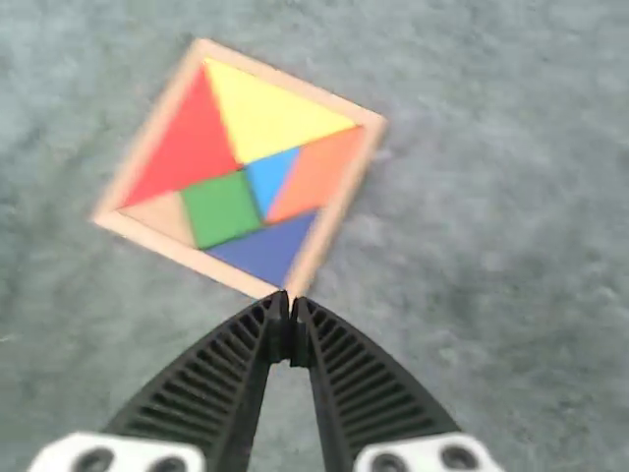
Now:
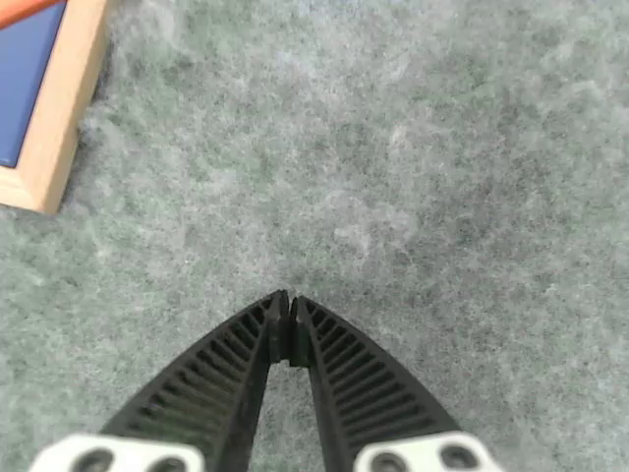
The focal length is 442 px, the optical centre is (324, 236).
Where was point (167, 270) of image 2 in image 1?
hidden
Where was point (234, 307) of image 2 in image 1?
hidden
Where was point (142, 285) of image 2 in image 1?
hidden
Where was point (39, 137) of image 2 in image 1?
[298, 276]
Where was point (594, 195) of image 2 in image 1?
[612, 356]
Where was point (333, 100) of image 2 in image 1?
[451, 273]
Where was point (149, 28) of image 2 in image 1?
[356, 221]
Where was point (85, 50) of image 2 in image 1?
[326, 235]
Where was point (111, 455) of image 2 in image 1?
on the gripper
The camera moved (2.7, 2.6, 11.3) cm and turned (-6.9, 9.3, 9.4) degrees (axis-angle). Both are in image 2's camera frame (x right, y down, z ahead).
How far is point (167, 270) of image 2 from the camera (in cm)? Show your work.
Same point in image 1: hidden, so can't triangulate
Depth ≈ 13.3 cm
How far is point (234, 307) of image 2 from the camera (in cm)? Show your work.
Same point in image 1: hidden, so can't triangulate
Depth ≈ 13.5 cm
